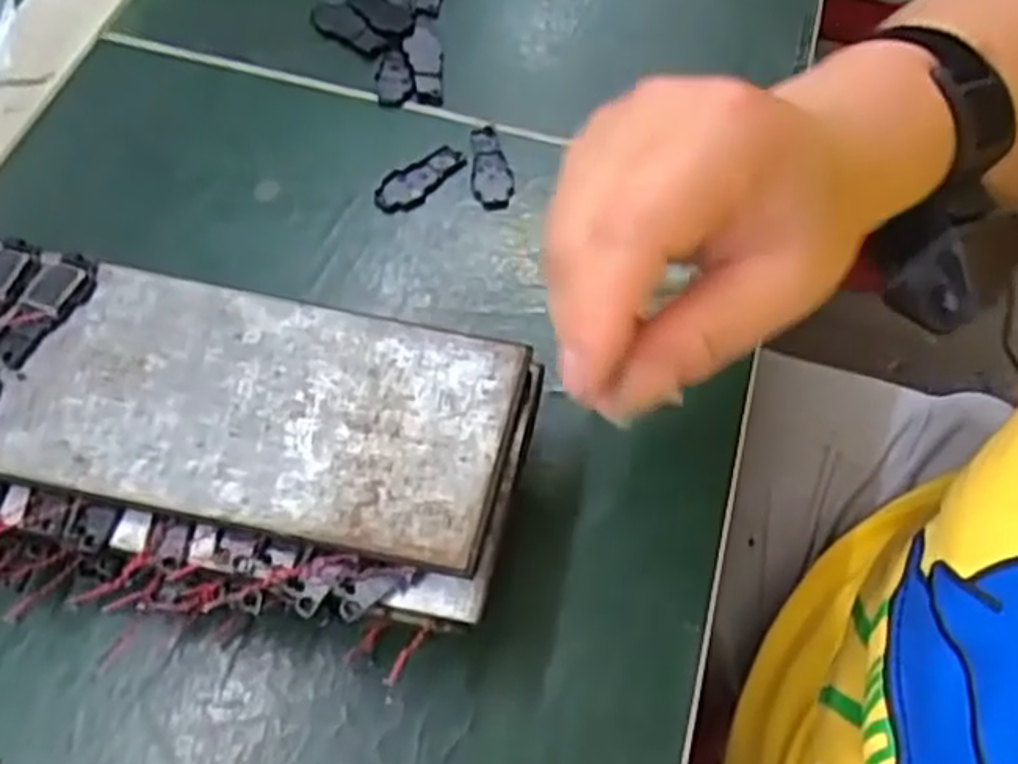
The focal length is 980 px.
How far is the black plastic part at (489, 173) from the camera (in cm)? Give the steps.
Endpoints: (491, 126), (491, 210)
Physical size: about 3.3 cm
Size in the image = 210 - 126 = 84 px
Depth = focal length * physical size / size in the image = 980 * 3.3 / 84 = 38.5 cm
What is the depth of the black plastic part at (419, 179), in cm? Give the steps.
Endpoints: (374, 204), (466, 159)
Physical size: about 4.0 cm
Size in the image = sqrt((466 - 374)^2 + (204 - 159)^2) = 102 px
Depth = focal length * physical size / size in the image = 980 * 4.0 / 102 = 38.4 cm
